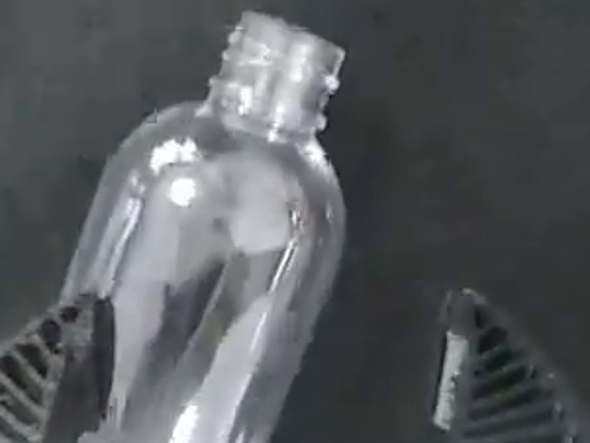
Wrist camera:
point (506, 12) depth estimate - 15.5 centimetres.
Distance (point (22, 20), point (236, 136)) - 7.3 centimetres.
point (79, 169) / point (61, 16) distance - 3.0 centimetres.
